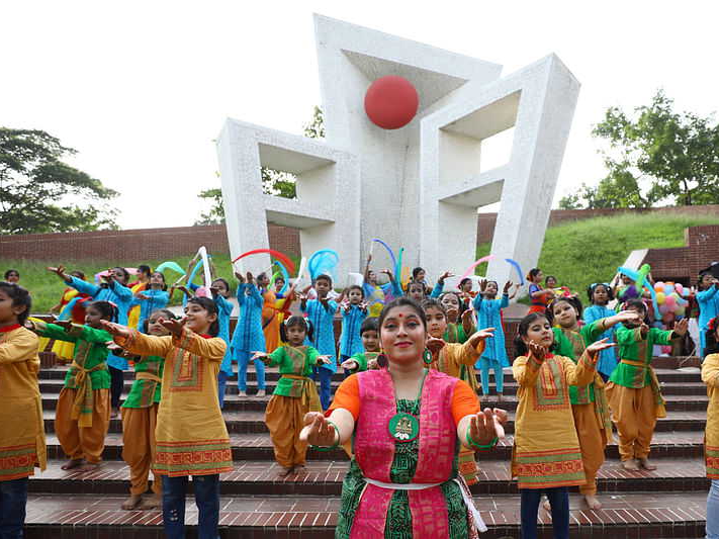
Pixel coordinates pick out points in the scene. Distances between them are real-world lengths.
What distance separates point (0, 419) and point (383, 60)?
13.2 m

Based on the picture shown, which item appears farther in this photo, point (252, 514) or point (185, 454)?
point (252, 514)

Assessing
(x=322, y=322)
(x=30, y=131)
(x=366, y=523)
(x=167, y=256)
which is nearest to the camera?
(x=366, y=523)

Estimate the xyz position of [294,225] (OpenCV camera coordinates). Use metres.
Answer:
(-1.82, -1.25, 13.20)

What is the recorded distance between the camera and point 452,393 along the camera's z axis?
176 cm

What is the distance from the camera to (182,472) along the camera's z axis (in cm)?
286

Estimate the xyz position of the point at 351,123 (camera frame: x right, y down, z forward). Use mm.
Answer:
(-239, -4319, 13857)

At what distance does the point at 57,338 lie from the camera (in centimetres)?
380

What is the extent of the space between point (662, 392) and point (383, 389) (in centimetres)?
601

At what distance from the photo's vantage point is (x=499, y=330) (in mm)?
6030

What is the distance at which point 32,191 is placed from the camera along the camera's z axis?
24.9 m

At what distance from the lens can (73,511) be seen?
3.67 metres

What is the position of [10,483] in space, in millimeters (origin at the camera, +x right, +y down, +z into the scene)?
(-2267, 1393, 3072)

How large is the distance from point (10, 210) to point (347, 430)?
1147 inches

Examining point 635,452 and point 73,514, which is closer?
point 73,514

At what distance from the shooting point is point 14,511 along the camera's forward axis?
3080 mm

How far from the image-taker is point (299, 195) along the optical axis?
14.1 m

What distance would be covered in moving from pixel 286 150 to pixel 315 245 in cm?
271

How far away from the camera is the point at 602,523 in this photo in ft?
10.7

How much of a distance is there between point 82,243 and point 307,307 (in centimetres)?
1806

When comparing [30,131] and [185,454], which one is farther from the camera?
[30,131]

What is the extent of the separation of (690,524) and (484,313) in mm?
3408

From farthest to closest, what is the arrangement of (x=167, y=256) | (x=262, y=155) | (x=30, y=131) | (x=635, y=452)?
(x=30, y=131), (x=167, y=256), (x=262, y=155), (x=635, y=452)
